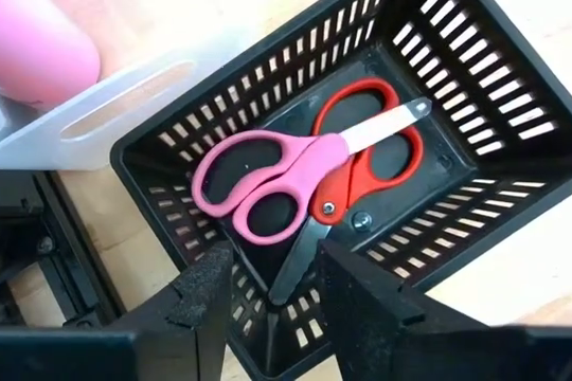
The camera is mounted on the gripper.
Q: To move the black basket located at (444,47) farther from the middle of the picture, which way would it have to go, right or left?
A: right
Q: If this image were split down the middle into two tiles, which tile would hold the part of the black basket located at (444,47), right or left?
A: right
